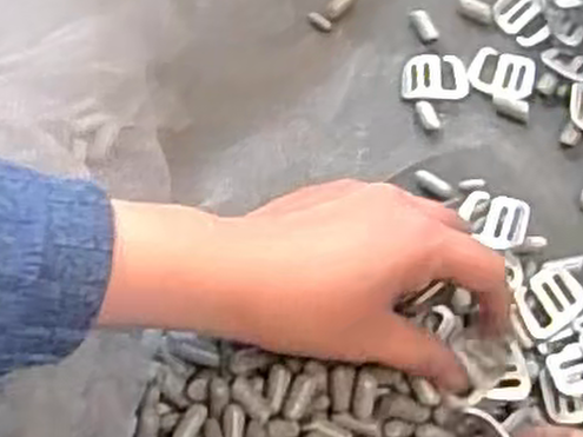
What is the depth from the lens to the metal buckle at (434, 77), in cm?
48.1
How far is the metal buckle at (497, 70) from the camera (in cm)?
48.4
